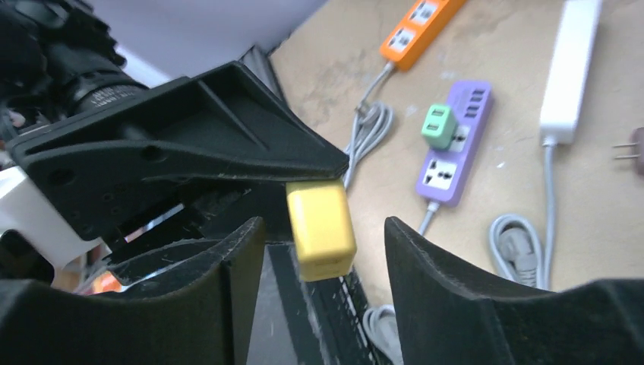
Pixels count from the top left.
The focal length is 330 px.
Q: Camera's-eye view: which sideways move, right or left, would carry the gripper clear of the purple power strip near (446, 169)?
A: Left.
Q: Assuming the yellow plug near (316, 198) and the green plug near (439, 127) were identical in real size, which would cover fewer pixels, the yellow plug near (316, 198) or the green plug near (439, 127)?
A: The green plug.
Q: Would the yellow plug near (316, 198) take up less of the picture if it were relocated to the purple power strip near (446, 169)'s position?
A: Yes.
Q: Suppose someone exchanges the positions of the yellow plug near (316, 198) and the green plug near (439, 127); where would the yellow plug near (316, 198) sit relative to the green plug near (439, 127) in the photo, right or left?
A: Right.
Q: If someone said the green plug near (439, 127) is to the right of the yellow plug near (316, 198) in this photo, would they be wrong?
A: No.
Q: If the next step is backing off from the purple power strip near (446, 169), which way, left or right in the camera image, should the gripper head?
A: Left.
